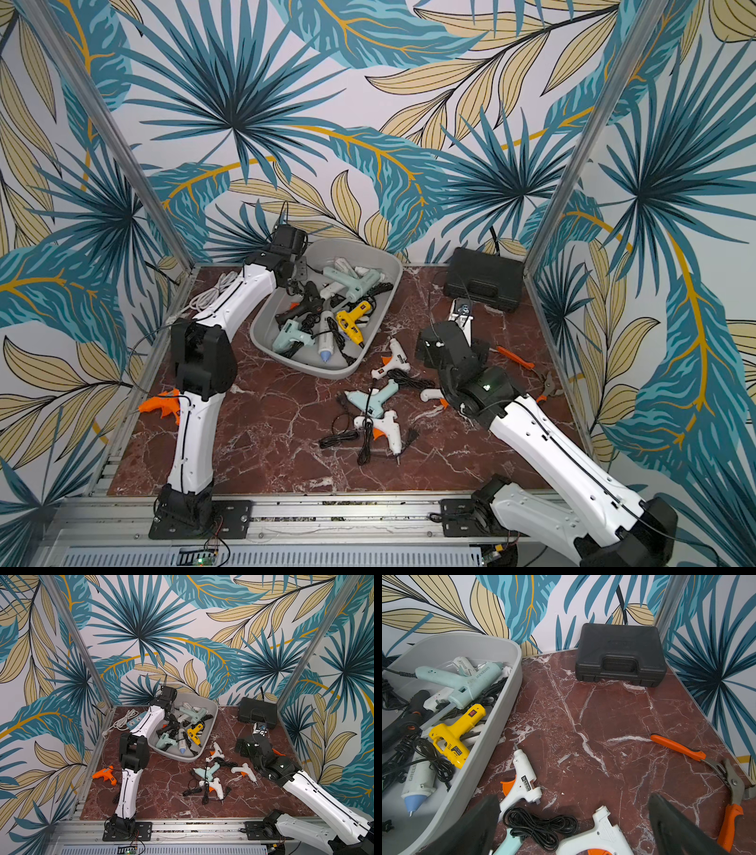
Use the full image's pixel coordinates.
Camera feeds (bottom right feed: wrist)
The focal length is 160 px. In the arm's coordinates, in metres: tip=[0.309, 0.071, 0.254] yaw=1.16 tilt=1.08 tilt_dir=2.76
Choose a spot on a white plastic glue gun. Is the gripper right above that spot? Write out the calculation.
White plastic glue gun: at (596, 836)
Going straight down, the gripper lands at: (579, 823)
Gap right in the image: about 0.029 m
Gap up in the image: about -0.018 m
Image right, in the arm's axes = (cos(yaw), sin(yaw)) = (cos(1.16), sin(1.16)) = (0.399, 0.917)
Image up, in the arm's axes = (-sin(yaw), cos(yaw)) = (-0.917, 0.399)
Move = gap right * image right + gap up * image up = 0.029 * (0.399, 0.917) + (-0.018) * (-0.917, 0.399) = (0.028, 0.019) m
Target = tip + move = (0.309, 0.071) + (0.028, 0.019) = (0.337, 0.090) m
Distance to move = sqrt(0.028^2 + 0.019^2) = 0.034 m
Lined up (within 0.02 m)? 0.034 >= 0.02, so no
